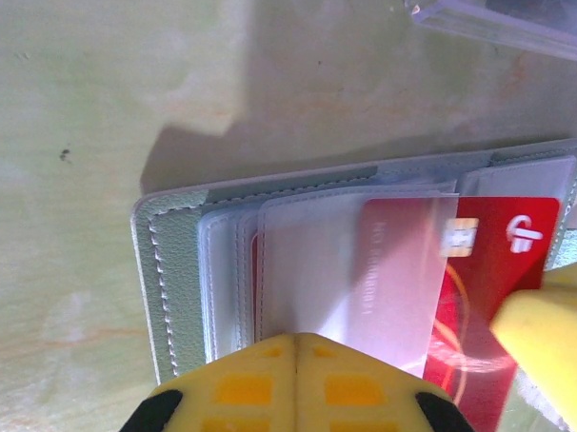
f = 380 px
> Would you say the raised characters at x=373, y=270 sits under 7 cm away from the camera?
No
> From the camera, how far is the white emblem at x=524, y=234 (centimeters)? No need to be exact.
10 cm
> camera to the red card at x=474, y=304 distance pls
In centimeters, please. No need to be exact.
11 cm
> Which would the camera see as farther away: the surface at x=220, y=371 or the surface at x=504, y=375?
The surface at x=504, y=375
